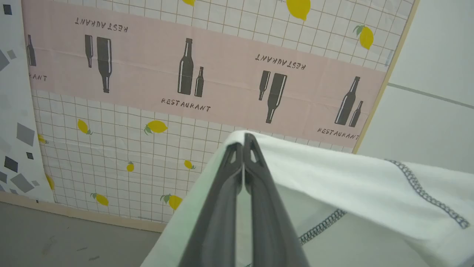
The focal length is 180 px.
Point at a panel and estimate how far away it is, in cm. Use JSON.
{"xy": [185, 74], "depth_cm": 62.9}
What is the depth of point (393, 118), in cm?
88.9
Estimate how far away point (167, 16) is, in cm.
56.8
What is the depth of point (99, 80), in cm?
62.8
